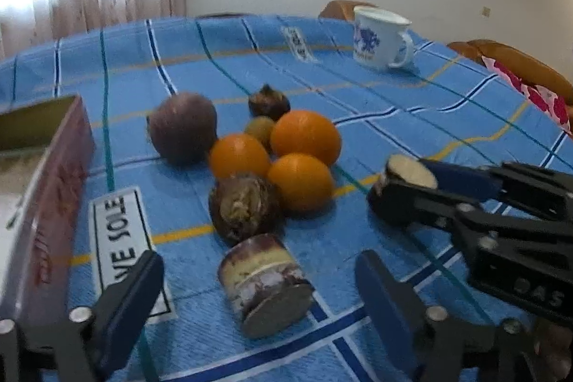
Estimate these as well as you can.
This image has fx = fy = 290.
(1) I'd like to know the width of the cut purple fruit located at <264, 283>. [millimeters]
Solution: I'd estimate 31 mm.
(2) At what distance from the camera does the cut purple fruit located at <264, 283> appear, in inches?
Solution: About 4.0 in from the camera.
